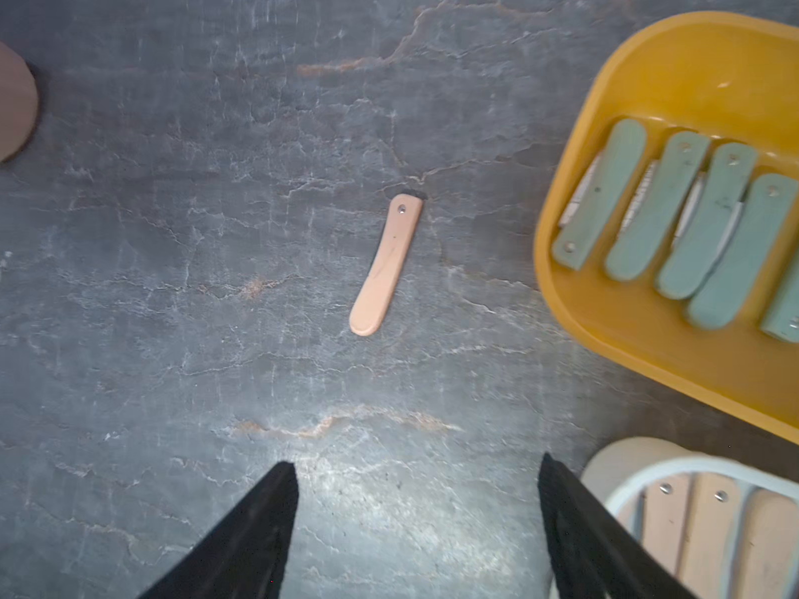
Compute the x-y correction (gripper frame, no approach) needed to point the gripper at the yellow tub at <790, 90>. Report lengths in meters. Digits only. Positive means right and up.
(+0.194, +0.098)
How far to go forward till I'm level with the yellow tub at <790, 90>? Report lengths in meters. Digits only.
0.138
